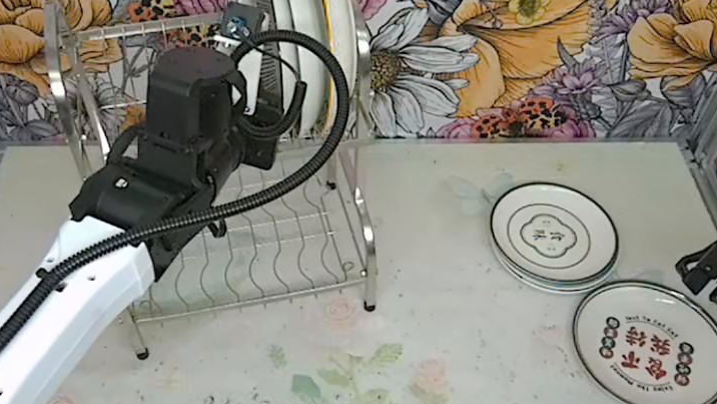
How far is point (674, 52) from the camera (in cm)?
115.4
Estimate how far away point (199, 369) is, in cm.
98.5
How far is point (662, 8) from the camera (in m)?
1.092
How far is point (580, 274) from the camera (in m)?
1.046
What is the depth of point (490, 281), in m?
1.076
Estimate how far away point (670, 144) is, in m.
1.271
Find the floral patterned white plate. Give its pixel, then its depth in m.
(639, 339), 1.008 m
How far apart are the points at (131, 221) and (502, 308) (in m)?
0.654
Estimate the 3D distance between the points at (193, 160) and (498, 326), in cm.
59.6
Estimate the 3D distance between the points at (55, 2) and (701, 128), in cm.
102.9
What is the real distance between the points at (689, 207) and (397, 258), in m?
0.471
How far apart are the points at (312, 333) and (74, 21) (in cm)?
56.4
